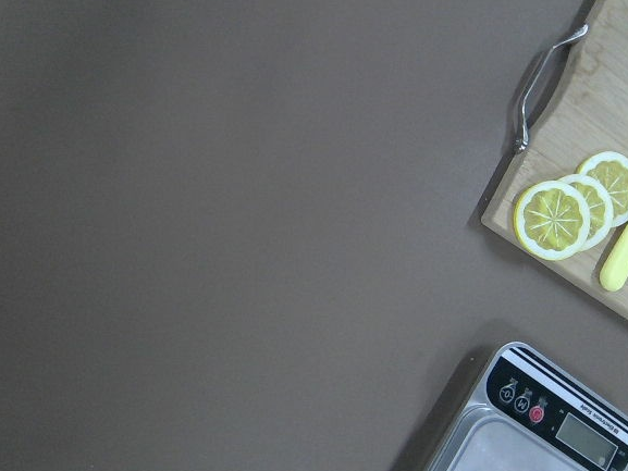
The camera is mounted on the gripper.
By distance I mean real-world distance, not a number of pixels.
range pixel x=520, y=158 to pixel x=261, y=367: 24.2 cm
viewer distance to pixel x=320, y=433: 35.3 cm
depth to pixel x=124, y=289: 32.8 cm
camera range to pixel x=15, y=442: 31.1 cm
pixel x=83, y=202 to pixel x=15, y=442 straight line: 15.6 cm
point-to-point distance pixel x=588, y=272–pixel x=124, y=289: 33.6 cm
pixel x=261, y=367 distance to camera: 34.5 cm
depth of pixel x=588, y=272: 38.5 cm
